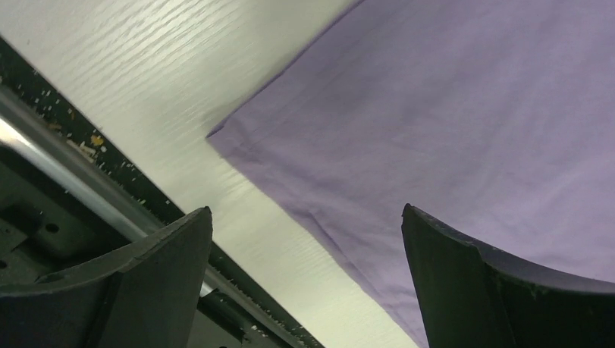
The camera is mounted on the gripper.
For this image, determine the depth of the surface at 459,183.
Answer: 21.0 cm or so.
Am I right that the surface at 428,141 is closer to the camera than the surface at 199,108, or not? True or false?
Answer: false
Estimate how far the surface at 428,141 lies from the surface at 459,183 in the physical scene.
Answer: Somewhere around 4.0 cm.
camera to the surface at 205,323 distance pls
Answer: The depth is 23.5 cm.
what is distance of the surface at 373,38 to the camera
Answer: It's roughly 16.2 cm from the lens.
The surface at 343,192 — depth?
Answer: Maybe 20.3 cm.
Please tell me the depth of the surface at 258,24 as seen from the camera.
Answer: I'd estimate 15.3 cm.
